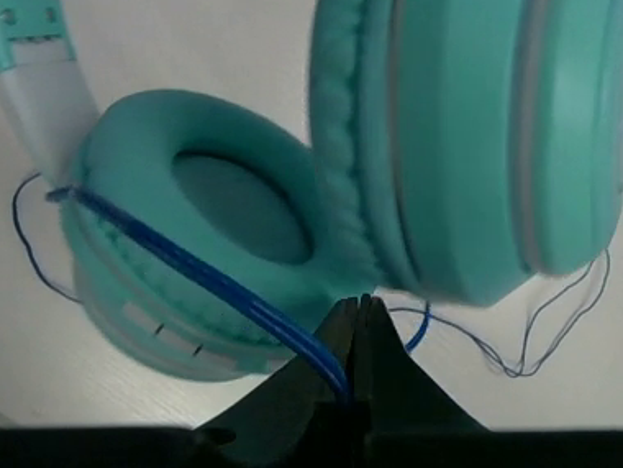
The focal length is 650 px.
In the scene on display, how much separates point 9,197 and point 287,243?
23.2 centimetres

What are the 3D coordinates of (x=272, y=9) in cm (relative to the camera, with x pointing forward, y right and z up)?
(36.8, -2.1, 12.7)

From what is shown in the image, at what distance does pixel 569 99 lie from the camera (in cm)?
11.1

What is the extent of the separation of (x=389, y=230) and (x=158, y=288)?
0.057 meters

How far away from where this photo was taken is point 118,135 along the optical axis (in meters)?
0.169

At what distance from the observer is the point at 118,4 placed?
14.02 inches

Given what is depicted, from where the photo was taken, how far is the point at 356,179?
13.2cm

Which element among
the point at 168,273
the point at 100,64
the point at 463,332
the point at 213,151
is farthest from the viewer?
the point at 463,332

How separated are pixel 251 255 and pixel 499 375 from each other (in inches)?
11.76

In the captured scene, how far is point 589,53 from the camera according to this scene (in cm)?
11.2

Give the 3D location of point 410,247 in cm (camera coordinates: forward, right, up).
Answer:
(13.3, 2.1, -0.3)

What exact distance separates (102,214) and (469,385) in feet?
1.037

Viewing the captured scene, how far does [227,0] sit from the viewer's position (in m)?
0.364

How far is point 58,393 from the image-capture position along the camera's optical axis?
373 millimetres

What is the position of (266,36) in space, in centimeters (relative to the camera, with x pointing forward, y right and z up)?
(36.9, -2.5, 11.1)

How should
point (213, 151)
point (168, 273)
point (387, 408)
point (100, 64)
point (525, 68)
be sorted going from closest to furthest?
point (387, 408) < point (525, 68) < point (168, 273) < point (213, 151) < point (100, 64)

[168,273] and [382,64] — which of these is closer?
[382,64]

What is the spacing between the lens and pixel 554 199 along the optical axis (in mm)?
117

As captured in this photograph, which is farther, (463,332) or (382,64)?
(463,332)

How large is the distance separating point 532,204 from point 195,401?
30.4 cm

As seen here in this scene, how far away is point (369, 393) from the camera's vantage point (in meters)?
0.089

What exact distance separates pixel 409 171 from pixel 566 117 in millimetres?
30

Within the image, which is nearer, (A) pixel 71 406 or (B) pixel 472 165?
(B) pixel 472 165
